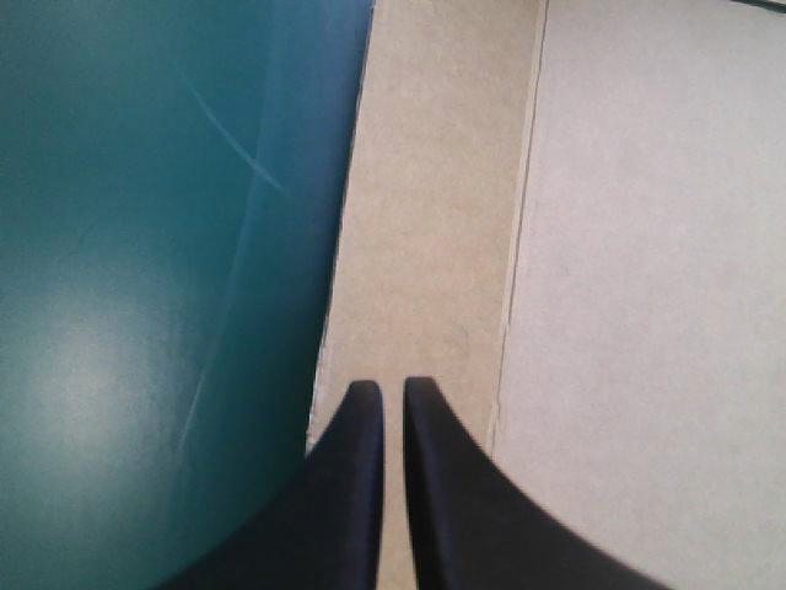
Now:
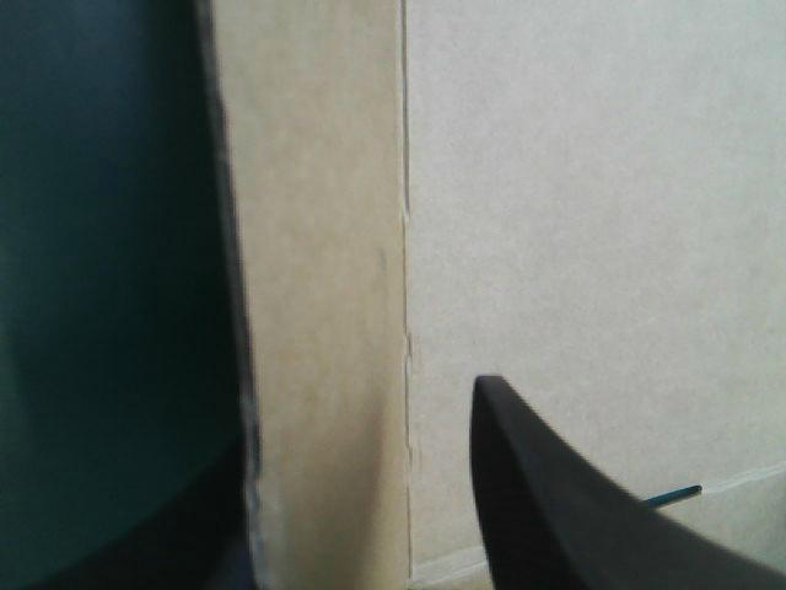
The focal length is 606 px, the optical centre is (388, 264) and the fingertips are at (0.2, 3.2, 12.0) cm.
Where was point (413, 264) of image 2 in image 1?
[508, 358]
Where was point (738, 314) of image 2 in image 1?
[775, 467]
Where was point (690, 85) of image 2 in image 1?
[725, 282]
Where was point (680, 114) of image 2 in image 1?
[717, 301]
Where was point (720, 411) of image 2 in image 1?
[759, 549]
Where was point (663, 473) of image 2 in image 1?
[701, 586]
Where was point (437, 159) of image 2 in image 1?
[532, 296]
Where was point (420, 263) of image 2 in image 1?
[513, 358]
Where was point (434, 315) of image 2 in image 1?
[518, 395]
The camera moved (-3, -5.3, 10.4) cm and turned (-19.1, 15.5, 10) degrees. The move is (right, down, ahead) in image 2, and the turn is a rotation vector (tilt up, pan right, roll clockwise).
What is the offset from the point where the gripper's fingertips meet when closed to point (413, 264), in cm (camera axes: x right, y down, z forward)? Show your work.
Same point in image 1: (508, 358)
Lens distortion: small
Without the rotation = (508, 358) rotated by (19.1, -15.5, -10) degrees = (339, 146)
Shift in y = 146 - 264 = -118 px
Pixels from centre = 146 - 264 = -118 px
Depth = (focal length * move down - pixels from centre * move ahead) / shift = (606 * (-5.3) - (-118) * 10.4) / (-118) = (-3211.8 - (-1227.2)) / (-118) = -1984.6 / (-118) = 16.8 cm
Right of the camera = (x - centre x) * depth / focal length = (413 - 388) * 16.8 / 606 = 0.7 cm
Down from the camera = (y - centre y) * depth / focal length = (264 - 264) * 16.8 / 606 = 0.0 cm
Offset = (right, down, depth) - fingertips = (0.7, 0.0, 16.8) - (0.2, 3.2, 12.0) = (0.5, -3.2, 4.8) cm
Between the fingers? no
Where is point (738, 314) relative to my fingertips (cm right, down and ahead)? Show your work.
Same point in image 1: (775, 467)
Lens distortion: small
Without the rotation = (775, 467) rotated by (19.1, -15.5, -10) degrees = (573, 201)
Shift in x = 573 - 738 = -165 px
Pixels from centre = 573 - 388 = 185 px
Depth = (focal length * move right - pixels from centre * move ahead) / shift = (606 * (-3) - 185 * 10.4) / (-165) = (-1818 - 1924) / (-165) = -3742 / (-165) = 22.7 cm
Right of the camera = (x - centre x) * depth / focal length = (738 - 388) * 22.7 / 606 = 13.1 cm
Down from the camera = (y - centre y) * depth / focal length = (314 - 264) * 22.7 / 606 = 1.9 cm
Offset = (right, down, depth) - fingertips = (13.1, 1.9, 22.7) - (0.2, 3.2, 12.0) = (12.9, -1.3, 10.7) cm
Between the fingers? no
